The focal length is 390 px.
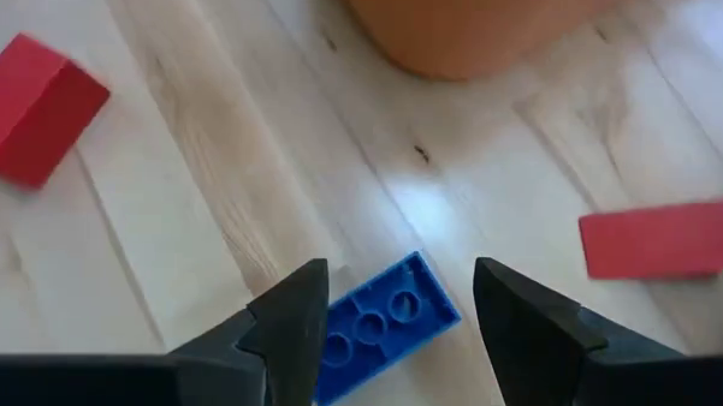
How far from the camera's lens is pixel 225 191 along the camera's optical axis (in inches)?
7.29

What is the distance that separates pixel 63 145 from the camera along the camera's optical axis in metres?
0.187

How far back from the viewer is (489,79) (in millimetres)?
199

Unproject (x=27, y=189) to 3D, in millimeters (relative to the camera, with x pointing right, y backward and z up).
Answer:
(-163, -186, 7)

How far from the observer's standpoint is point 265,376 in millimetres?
60

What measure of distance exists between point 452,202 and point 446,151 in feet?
0.083

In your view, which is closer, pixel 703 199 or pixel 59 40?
pixel 703 199

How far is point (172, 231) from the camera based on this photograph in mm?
181

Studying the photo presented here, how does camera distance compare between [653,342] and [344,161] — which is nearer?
[653,342]

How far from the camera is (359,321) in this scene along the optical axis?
0.145 metres

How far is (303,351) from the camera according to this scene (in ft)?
0.264

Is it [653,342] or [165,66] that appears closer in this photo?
[653,342]

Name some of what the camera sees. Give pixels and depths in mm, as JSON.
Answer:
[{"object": "blue block", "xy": [385, 322], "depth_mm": 144}]

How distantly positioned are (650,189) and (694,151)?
3.1cm

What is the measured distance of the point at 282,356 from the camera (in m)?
0.067

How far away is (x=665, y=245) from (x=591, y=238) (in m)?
0.029

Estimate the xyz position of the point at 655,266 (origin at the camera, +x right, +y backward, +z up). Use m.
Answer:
(0.127, -0.167, -0.027)

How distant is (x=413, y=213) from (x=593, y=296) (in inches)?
3.48
